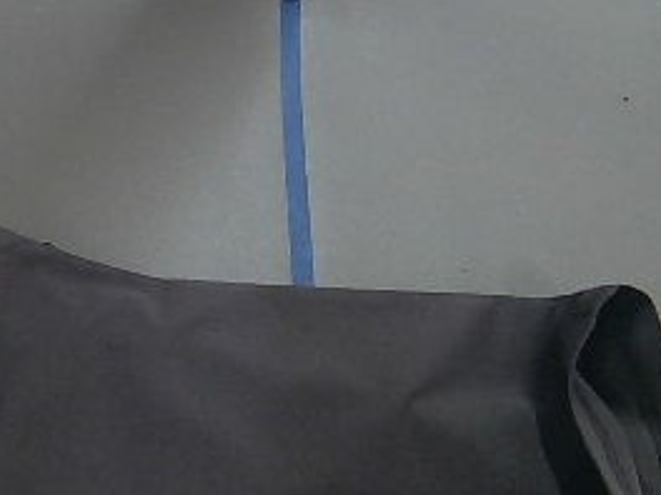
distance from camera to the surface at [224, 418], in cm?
45.0 centimetres.
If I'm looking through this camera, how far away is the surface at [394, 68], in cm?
57.7 centimetres.
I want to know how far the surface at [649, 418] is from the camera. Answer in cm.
52.6 centimetres.
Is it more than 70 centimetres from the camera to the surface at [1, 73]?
No.
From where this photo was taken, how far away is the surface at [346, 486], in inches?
18.0 inches.
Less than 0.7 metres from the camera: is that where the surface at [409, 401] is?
Yes.
